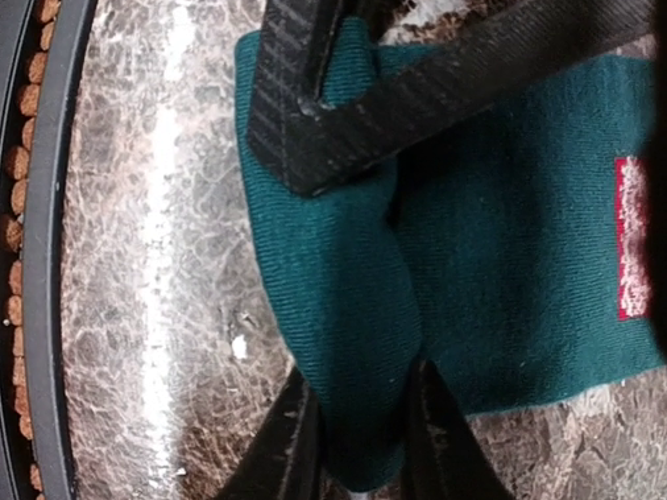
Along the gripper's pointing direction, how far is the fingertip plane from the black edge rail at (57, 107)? 0.035 metres
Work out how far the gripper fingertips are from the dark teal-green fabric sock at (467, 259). 0.035 metres
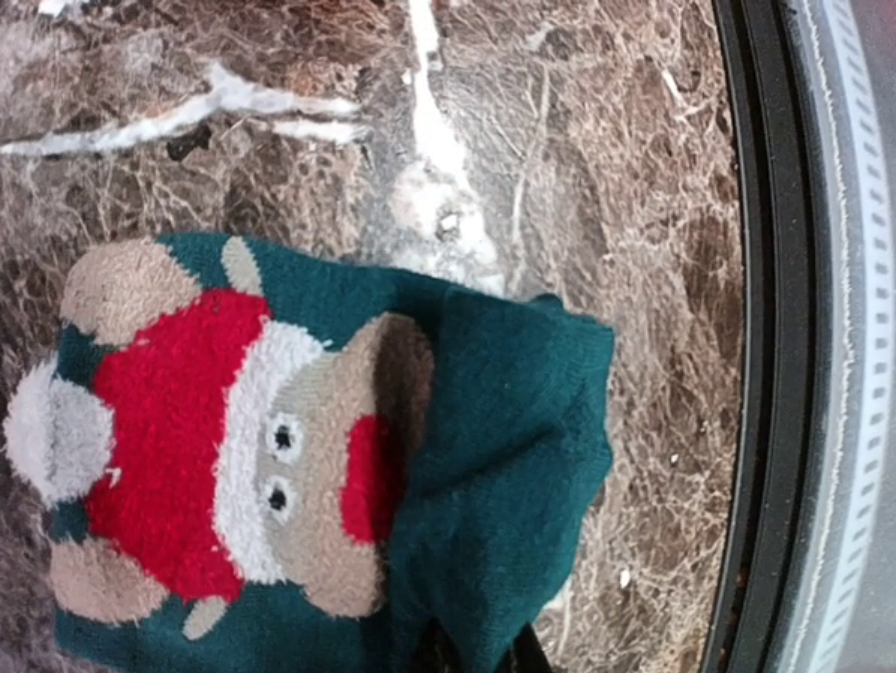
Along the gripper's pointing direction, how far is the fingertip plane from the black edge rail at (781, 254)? 0.082 metres
